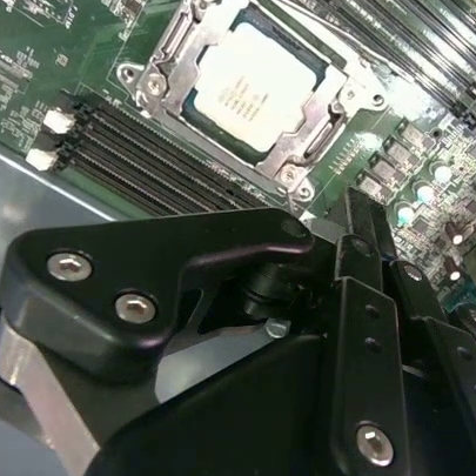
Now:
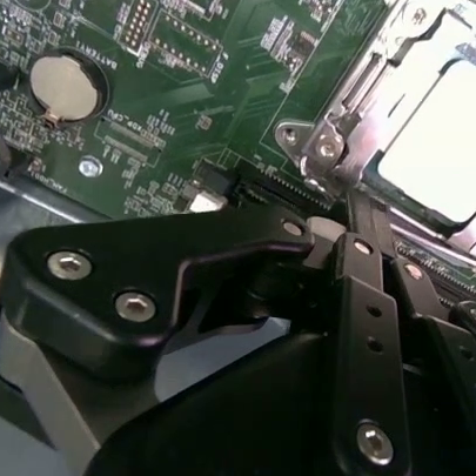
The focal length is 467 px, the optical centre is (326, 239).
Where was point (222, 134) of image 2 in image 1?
[77, 71]
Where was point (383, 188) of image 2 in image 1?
[201, 121]
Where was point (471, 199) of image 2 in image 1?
[268, 134]
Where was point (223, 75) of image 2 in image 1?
[75, 23]
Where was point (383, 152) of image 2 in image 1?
[197, 90]
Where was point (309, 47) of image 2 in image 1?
[138, 6]
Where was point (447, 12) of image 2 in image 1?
out of view
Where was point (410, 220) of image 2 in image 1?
[226, 149]
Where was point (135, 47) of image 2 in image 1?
out of view
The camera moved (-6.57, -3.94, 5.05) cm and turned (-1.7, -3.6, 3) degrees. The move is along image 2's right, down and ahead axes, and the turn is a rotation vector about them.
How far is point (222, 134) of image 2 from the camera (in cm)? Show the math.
Match in image 1: (77, 71)
Lens distortion: small
Without the rotation = (77, 71) rotated by (1.7, 3.6, -3) degrees = (103, 73)
Shift in x = 103 - 222 = -119 px
Pixels from centre = 103 - 326 = -223 px
Depth = (focal length * move right - pixels from centre * move ahead) / shift = (467 * (-6.57) - (-223) * 5.05) / (-119) = (-3068.19 - (-1126.15)) / (-119) = -1942.04 / (-119) = 16.3 cm
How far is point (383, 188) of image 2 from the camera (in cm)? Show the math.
Match in image 1: (201, 121)
Lens distortion: small
Without the rotation = (201, 121) rotated by (1.7, 3.6, -3) degrees = (225, 114)
Shift in x = 225 - 383 = -158 px
Pixels from centre = 225 - 326 = -101 px
Depth = (focal length * move right - pixels from centre * move ahead) / shift = (467 * (-6.57) - (-101) * 5.05) / (-158) = (-3068.19 - (-510.05)) / (-158) = -2558.14 / (-158) = 16.2 cm
